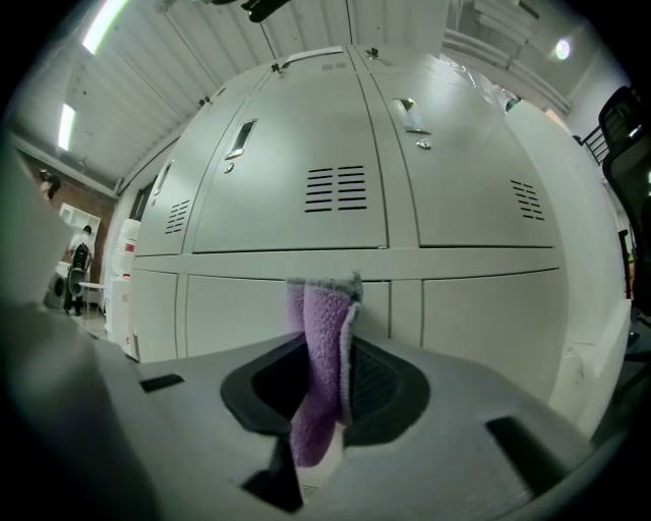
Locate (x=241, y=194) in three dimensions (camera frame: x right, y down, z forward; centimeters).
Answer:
(-12.1, -8.8, 19.3)

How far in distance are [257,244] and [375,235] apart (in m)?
0.132

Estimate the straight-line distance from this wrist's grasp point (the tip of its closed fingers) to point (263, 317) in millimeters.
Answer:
77

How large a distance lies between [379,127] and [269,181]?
17.9 cm

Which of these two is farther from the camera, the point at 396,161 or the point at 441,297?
the point at 396,161

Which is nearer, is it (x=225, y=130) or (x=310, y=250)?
(x=310, y=250)

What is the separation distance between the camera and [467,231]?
135 millimetres

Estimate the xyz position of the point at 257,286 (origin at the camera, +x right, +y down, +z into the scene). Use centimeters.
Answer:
(-7.7, 3.2, 16.0)

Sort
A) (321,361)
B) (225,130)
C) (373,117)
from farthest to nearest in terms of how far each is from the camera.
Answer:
(225,130), (373,117), (321,361)

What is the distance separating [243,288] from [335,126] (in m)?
0.260

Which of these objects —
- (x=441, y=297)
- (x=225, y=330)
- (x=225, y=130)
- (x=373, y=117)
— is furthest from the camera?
(x=225, y=130)

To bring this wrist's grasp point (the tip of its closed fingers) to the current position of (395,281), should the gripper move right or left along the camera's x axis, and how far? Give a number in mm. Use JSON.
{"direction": "right", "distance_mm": 71}

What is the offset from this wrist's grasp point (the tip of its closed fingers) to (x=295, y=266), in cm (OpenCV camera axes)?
(-2.6, -4.4, 5.1)

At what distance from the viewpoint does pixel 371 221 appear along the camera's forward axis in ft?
0.506

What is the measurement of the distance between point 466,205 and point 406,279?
0.121m

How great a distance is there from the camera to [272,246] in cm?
16.7

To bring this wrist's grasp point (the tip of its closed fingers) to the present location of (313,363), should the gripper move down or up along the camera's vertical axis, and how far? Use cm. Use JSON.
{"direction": "down", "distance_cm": 1.8}

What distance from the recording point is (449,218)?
14.1cm

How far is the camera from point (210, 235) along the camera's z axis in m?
0.188

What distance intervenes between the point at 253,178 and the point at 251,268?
13.0 centimetres

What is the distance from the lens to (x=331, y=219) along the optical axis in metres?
0.162

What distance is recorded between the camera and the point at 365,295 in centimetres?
14.1

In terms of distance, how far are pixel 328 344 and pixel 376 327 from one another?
2.63 inches

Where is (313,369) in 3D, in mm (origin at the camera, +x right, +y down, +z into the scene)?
(-9, 77, 91)

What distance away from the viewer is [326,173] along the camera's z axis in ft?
0.576

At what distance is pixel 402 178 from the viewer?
0.522ft

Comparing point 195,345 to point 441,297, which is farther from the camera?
point 195,345
